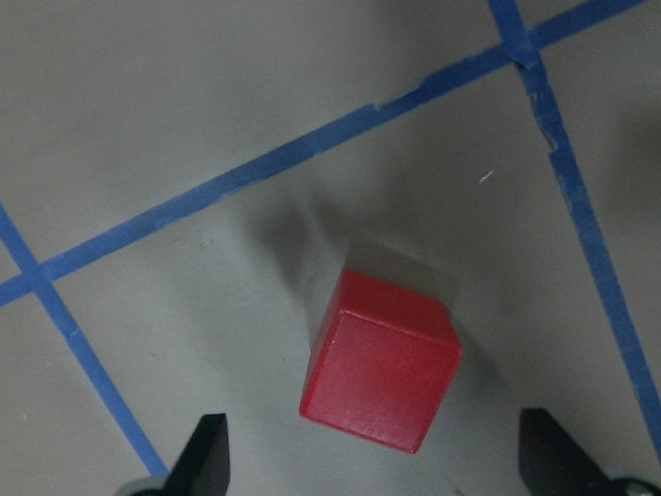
Question: Find the distance between the spot at (241, 439) and the camera.
A) 0.055 m B) 0.116 m C) 0.243 m
Answer: C

Question: So how far away from us is the spot at (373, 44) in this picture?
A) 0.193 m B) 0.513 m C) 0.314 m
Answer: A

Question: dist the spot at (417, 424) to the spot at (415, 420)?
Answer: 0.002 m

Question: What is the depth separation between the spot at (415, 420) and the spot at (373, 218), the farther of the two?
A) 0.014 m B) 0.050 m C) 0.033 m D) 0.022 m
Answer: C

Question: i need the depth for the spot at (303, 317)
A) 0.224 m B) 0.111 m
Answer: A

Question: Check whether the distance from the camera to the spot at (293, 119) is below 0.09 m.
A) No B) Yes
Answer: A

Question: Now find how far the spot at (293, 119) is from the spot at (373, 44).
A) 0.024 m B) 0.043 m
Answer: B

